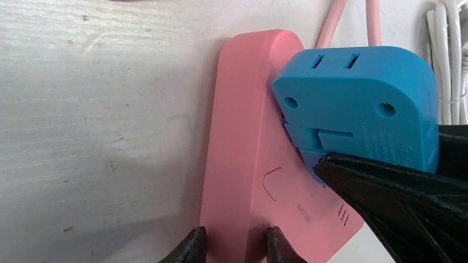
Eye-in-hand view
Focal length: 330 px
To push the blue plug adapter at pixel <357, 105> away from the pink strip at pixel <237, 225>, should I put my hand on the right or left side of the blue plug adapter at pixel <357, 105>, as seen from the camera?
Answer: left
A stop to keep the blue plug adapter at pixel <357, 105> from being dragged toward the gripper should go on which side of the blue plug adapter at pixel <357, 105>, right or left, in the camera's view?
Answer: left
